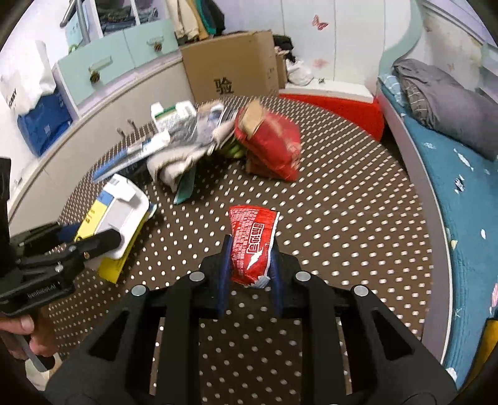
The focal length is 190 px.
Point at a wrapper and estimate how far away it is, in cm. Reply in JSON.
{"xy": [252, 246], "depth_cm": 10.2}
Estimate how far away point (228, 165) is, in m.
0.232
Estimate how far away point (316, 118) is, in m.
0.278
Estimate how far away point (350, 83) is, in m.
1.208
